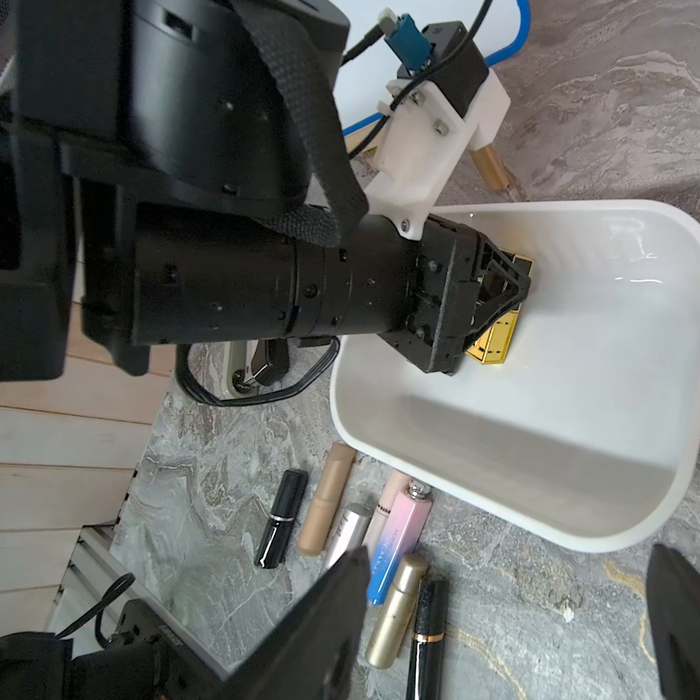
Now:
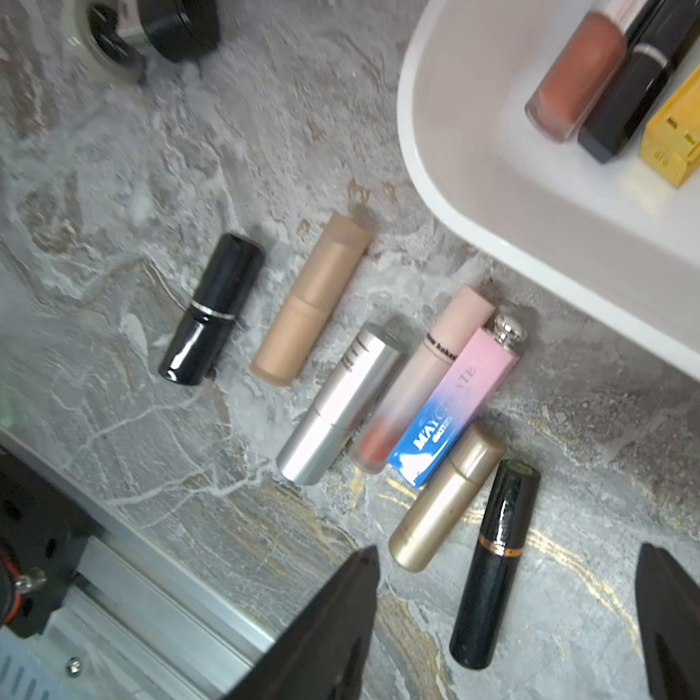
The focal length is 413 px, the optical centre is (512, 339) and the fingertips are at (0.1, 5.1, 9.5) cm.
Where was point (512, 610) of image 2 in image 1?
[446, 694]
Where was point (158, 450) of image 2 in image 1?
[256, 620]
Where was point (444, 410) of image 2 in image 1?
[386, 548]
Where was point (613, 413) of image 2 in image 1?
[485, 527]
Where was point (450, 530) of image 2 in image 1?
[401, 634]
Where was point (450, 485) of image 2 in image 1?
[394, 599]
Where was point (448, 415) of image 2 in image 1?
[390, 552]
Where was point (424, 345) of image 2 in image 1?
[376, 510]
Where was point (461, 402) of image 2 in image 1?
[395, 542]
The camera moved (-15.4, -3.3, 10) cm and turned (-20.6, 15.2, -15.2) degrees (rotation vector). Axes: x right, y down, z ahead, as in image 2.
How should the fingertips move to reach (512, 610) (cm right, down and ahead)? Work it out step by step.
In image 1: (446, 694)
Lens distortion: small
Corrected for the turn = (446, 694) rotated by (20.6, -15.2, 15.2) degrees = (286, 473)
Disparity in x = 286 - 512 = -226 px
Pixels from centre = 286 - 512 = -226 px
Depth = (focal length · move right - pixels from centre · move ahead) / disparity = (413 · (-15.4) - (-226) · 10) / (-226) = (-6360.2 - (-2260)) / (-226) = -4100.2 / (-226) = 18.1 cm
Right of the camera ≈ 0.0 cm
Down from the camera ≈ 11.1 cm
From the fingertips = (right, down, depth) - fingertips = (0.0, 11.1, 18.1) - (0.1, 5.1, 9.5) = (-0.1, 6.0, 8.6) cm
Between the fingers? no
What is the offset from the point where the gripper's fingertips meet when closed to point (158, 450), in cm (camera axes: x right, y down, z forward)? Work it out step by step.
In image 1: (256, 620)
Lens distortion: small
Corrected for the turn = (256, 620) rotated by (20.6, -15.2, 15.2) degrees = (72, 387)
Disparity in x = 72 - 158 = -86 px
Pixels from centre = 72 - 512 = -440 px
Depth = (focal length · move right - pixels from centre · move ahead) / disparity = (413 · (-15.4) - (-440) · 10) / (-86) = (-6360.2 - (-4400)) / (-86) = -1960.2 / (-86) = 22.8 cm
Right of the camera ≈ -19.6 cm
Down from the camera ≈ 5.8 cm
From the fingertips = (right, down, depth) - fingertips = (-19.6, 5.8, 22.8) - (0.1, 5.1, 9.5) = (-19.7, 0.7, 13.3) cm
Between the fingers? no
